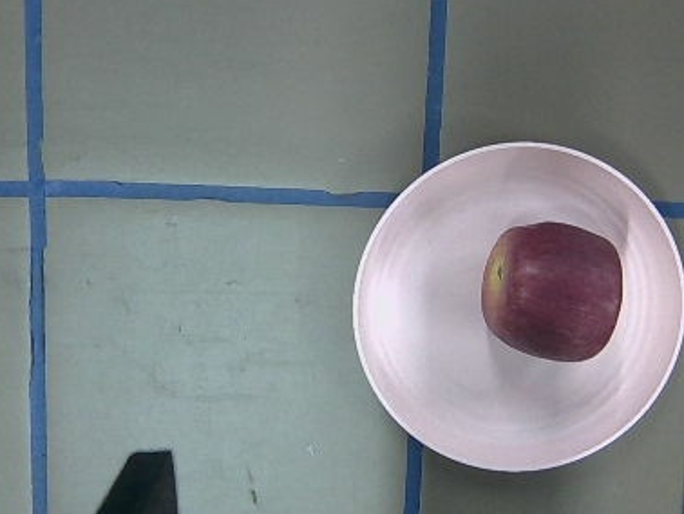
The spot at pixel (64,37) has a depth from the camera of 51.0 centimeters.
Between the spot at pixel (527,20) and the spot at pixel (438,471), the distance is 28.4 centimeters.
Taking depth into account, the spot at pixel (64,37) and the spot at pixel (125,314) are 17.1 centimeters apart.
The camera is separated from the spot at pixel (438,471) by 53.9 centimeters.
From where the picture was taken, the spot at pixel (565,228) is about 45.6 centimeters away.
Along the camera's viewing axis, the spot at pixel (125,314) is 53.2 centimeters out.
Between the spot at pixel (545,460) and the spot at pixel (158,156), the distance is 29.8 centimeters.
